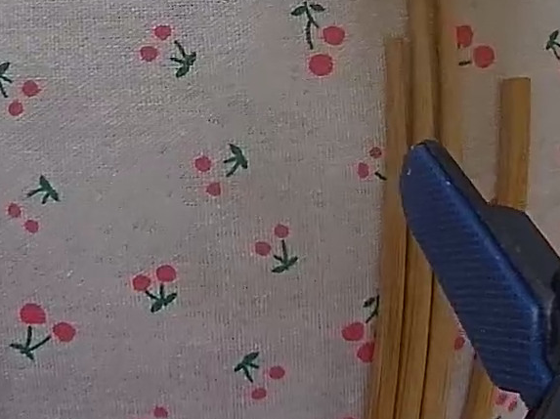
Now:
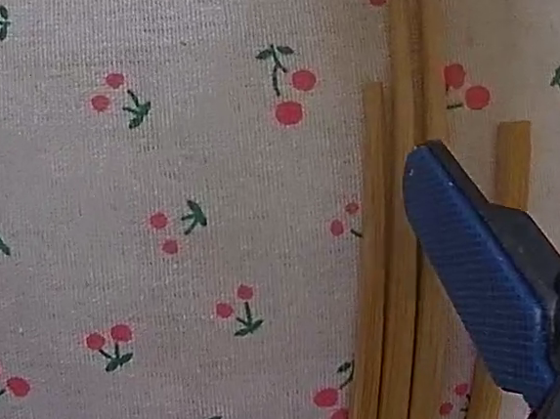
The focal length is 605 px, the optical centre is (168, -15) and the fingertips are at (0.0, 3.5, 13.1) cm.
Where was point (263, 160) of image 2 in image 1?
[298, 107]
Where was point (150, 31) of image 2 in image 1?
out of view
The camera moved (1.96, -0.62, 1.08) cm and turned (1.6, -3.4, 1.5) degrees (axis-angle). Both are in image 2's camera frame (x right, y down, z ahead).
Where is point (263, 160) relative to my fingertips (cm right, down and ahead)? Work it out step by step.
Match in image 1: (298, 107)
Lens distortion: small
Corrected for the turn = (298, 107) rotated by (-1.6, 3.4, -1.5) degrees = (340, 123)
Shift in x = 340 − 263 = 77 px
Pixels from centre = 340 − 168 = 172 px
Depth = (focal length × move right − pixels from centre × move ahead) ÷ shift = (605 × 1.96 − 172 × 1.08) ÷ 77 = (1185.8 − 185.76) ÷ 77 = 1000.04 ÷ 77 = 13.0 cm
Right of the camera ≈ 2.1 cm
Down from the camera ≈ 3.9 cm
From the fingertips = (right, down, depth) − fingertips = (2.1, 3.9, 13.0) − (0.0, 3.5, 13.1) = (2.1, 0.4, -0.1) cm
If I closed now, would that point be between the fingertips? maybe
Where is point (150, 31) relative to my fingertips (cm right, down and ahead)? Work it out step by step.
Match in image 1: out of view, so can't triangulate
Depth ≈ 13.8 cm
Right of the camera = (x − centre x) × depth ÷ focal length = (150 − 168) × 13.8 ÷ 605 = -0.4 cm
Down from the camera = (y − centre y) × depth ÷ focal length = (31 − (-15)) × 13.8 ÷ 605 = 1.0 cm
From the fingertips = (right, down, depth) − fingertips = (-0.4, 1.0, 13.8) − (0.0, 3.5, 13.1) = (-0.4, -2.5, 0.7) cm
If I closed now, would that point be between the fingertips? no
